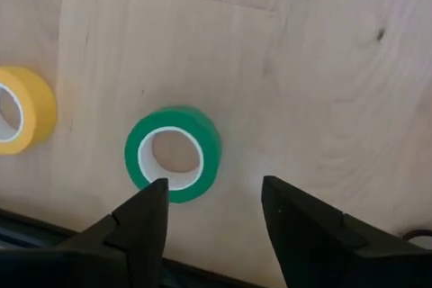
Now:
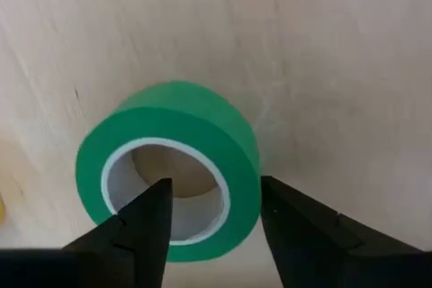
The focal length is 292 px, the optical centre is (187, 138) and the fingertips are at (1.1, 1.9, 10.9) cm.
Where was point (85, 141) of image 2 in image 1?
[140, 121]
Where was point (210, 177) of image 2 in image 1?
[197, 157]
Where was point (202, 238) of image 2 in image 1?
[179, 188]
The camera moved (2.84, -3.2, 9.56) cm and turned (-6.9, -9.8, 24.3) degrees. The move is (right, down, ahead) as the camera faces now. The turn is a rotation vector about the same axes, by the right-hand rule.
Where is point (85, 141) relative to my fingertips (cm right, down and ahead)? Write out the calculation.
In image 1: (140, 121)
Lens distortion: small
With the camera's turn undone = (140, 121) rotated by (6.9, 9.8, -24.3) degrees = (179, 97)
Parallax in x = 179 - 85 = 94 px
Pixels from centre = 179 - 187 = -8 px
Depth = (focal length * move right - pixels from centre * move ahead) / parallax = (292 * 2.84 - (-8) * 9.56) / 94 = (829.28 - (-76.48)) / 94 = 905.76 / 94 = 9.6 cm
Right of the camera = (x - centre x) * depth / focal length = (85 - 187) * 9.6 / 292 = -3.4 cm
Down from the camera = (y - centre y) * depth / focal length = (141 - 138) * 9.6 / 292 = 0.1 cm
Offset = (right, down, depth) - fingertips = (-3.4, 0.1, 9.6) - (1.1, 1.9, 10.9) = (-4.5, -1.8, -1.3) cm
Between the fingers? no
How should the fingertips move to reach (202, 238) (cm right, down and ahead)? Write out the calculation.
In image 1: (179, 188)
Lens distortion: small
With the camera's turn undone = (179, 188) rotated by (6.9, 9.8, -24.3) degrees = (242, 142)
Parallax in y = 142 - 238 = -96 px
Pixels from centre = 142 - 138 = 4 px
Depth = (focal length * move down - pixels from centre * move ahead) / parallax = (292 * (-3.2) - 4 * 9.56) / (-96) = (-934.4 - 38.24) / (-96) = -972.64 / (-96) = 10.1 cm
Right of the camera = (x - centre x) * depth / focal length = (202 - 187) * 10.1 / 292 = 0.5 cm
Down from the camera = (y - centre y) * depth / focal length = (238 - 138) * 10.1 / 292 = 3.5 cm
Offset = (right, down, depth) - fingertips = (0.5, 3.5, 10.1) - (1.1, 1.9, 10.9) = (-0.6, 1.6, -0.8) cm
Between the fingers? maybe
